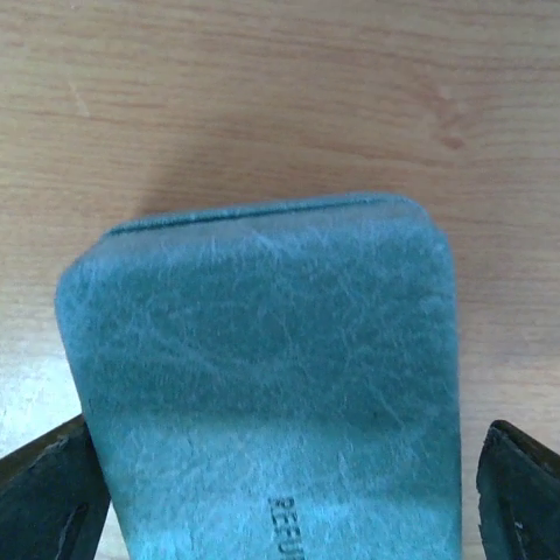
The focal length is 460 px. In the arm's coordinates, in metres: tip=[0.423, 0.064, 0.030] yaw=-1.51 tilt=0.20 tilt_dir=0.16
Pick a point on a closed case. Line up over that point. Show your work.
Closed case: pixel (266, 338)
Spot straight below the gripper: (296, 433)
Offset right in the image ≈ -0.003 m
Offset up in the image ≈ 0.028 m
Image right, in the arm's axes = (cos(yaw), sin(yaw)) = (cos(-1.51), sin(-1.51)) = (0.061, -0.998)
Image up, in the arm's axes = (-sin(yaw), cos(yaw)) = (0.998, 0.061)
Move = offset right * image right + offset up * image up = -0.003 * (0.061, -0.998) + 0.028 * (0.998, 0.061) = (0.028, 0.005) m
New position = tip + move = (0.423, 0.064) + (0.028, 0.005) = (0.451, 0.069) m
Distance to move = sqrt(0.028^2 + 0.005^2) = 0.028 m
Lined up before the move (within 0.02 m)? 0.028 >= 0.02, so no
